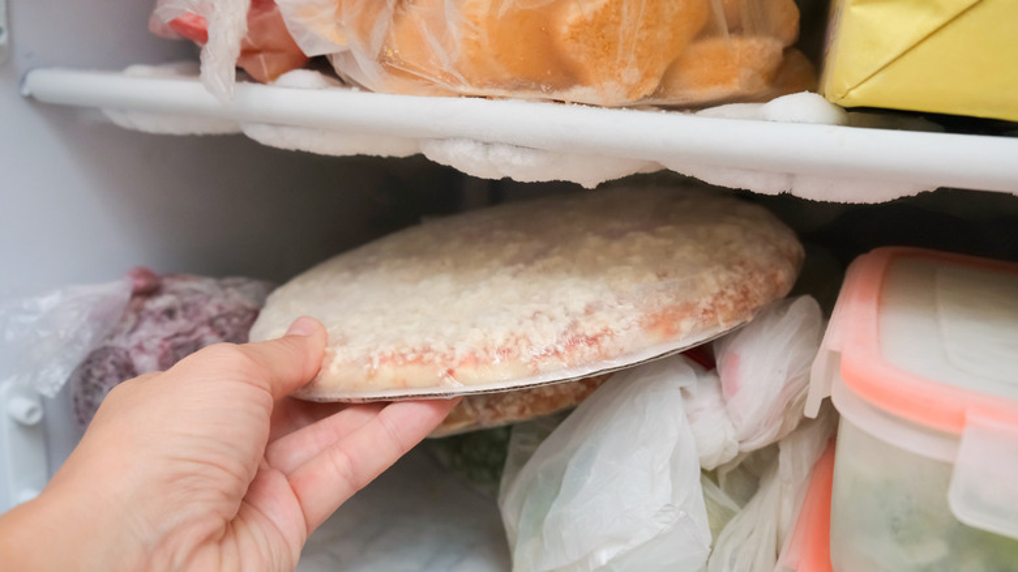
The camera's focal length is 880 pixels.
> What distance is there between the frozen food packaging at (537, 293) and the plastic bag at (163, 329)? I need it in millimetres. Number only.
218
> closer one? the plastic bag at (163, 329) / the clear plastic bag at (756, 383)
clear plastic bag
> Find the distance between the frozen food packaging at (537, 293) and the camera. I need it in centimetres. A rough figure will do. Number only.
39
